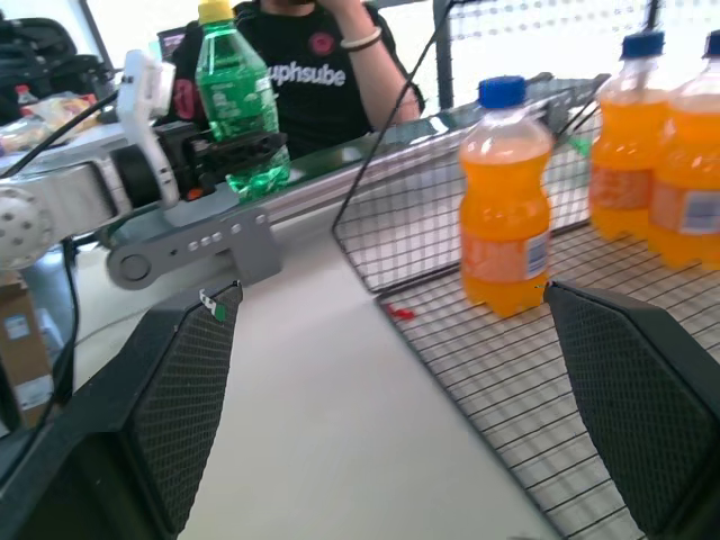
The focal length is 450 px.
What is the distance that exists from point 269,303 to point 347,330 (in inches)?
3.46

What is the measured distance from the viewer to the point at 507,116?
10.24 inches

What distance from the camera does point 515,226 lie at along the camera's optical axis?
28.0 centimetres

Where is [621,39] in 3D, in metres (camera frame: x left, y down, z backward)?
(-0.197, -0.170, -0.325)

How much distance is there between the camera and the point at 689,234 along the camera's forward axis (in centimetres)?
30.8

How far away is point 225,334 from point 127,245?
30.4 centimetres

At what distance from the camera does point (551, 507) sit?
0.662 ft

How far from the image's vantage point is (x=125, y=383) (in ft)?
0.201

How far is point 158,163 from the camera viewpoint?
1.148ft

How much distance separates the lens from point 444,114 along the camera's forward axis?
58.5cm

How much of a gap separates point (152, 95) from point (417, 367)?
0.943 ft

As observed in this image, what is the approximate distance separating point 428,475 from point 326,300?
18.2 centimetres

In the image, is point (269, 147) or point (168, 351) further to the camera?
point (269, 147)

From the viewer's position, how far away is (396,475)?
0.230 meters

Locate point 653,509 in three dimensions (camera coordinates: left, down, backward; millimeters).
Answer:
(-45, 37, -67)

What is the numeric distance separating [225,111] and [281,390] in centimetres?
25.0

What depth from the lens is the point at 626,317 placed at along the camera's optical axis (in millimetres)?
73

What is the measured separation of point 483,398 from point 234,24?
37.2cm

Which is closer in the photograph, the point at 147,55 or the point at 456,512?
the point at 456,512

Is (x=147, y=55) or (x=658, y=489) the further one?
(x=147, y=55)

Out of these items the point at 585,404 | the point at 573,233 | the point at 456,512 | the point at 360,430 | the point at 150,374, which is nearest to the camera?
the point at 150,374

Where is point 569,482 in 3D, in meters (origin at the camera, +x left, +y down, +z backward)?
(-0.103, 0.102, -0.211)

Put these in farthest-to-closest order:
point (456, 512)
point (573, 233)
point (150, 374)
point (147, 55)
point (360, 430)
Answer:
1. point (573, 233)
2. point (147, 55)
3. point (360, 430)
4. point (456, 512)
5. point (150, 374)
